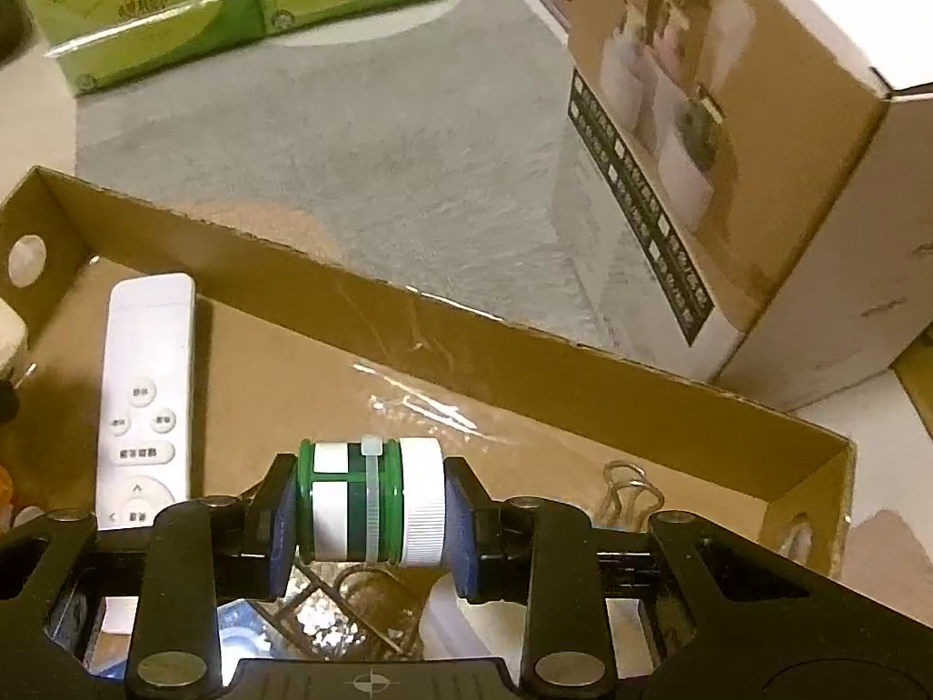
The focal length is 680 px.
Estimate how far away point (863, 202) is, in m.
0.120
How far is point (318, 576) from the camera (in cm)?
22.8
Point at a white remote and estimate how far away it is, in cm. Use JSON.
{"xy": [142, 475], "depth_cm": 23.8}
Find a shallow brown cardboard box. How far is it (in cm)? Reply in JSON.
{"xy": [323, 352], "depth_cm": 27.6}
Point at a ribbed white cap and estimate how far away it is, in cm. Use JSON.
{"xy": [424, 495], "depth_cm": 12.3}
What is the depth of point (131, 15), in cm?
35.0
